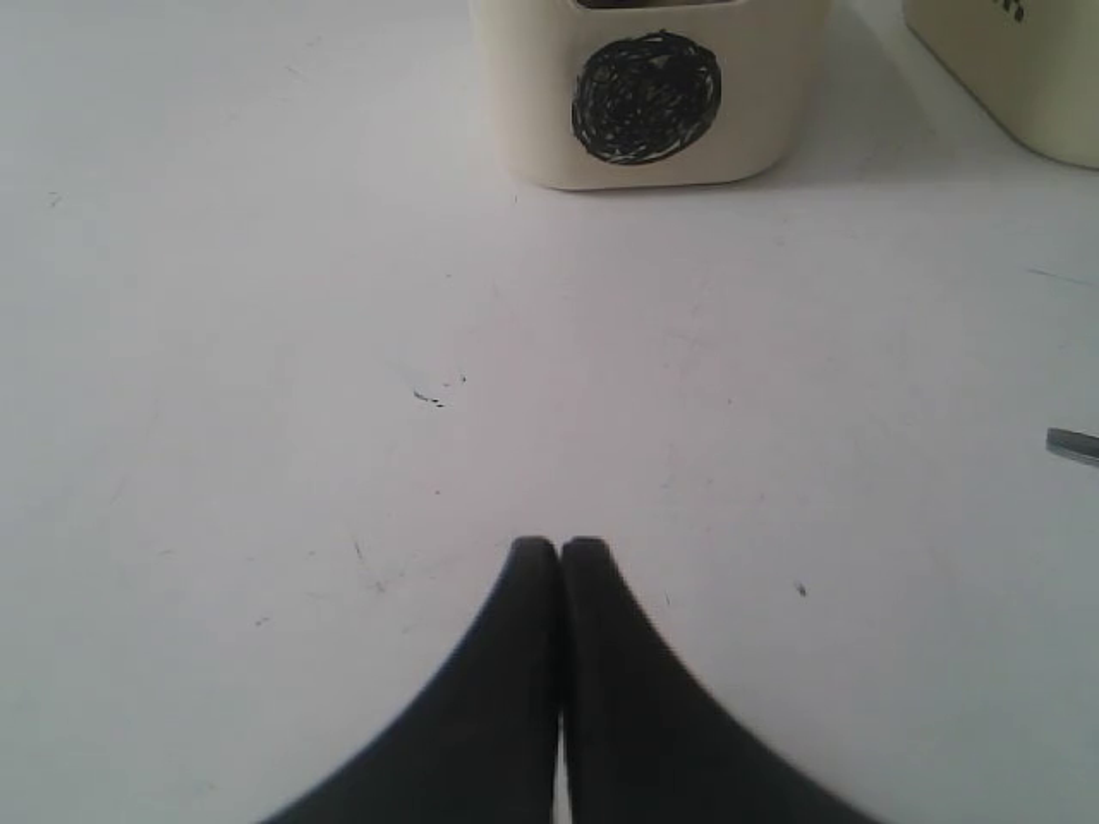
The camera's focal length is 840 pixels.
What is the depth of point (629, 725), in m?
0.07
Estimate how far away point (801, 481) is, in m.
0.29
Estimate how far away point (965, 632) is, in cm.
24.5
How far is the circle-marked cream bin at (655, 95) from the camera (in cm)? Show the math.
True span ≈ 15.1 cm
Edges: (488, 94), (806, 94)
Span in pixels = 806 - 488 = 318 px
Distance from the camera = focal length · true span / span in pixels = 840 · 15.1 / 318 = 39.9 cm
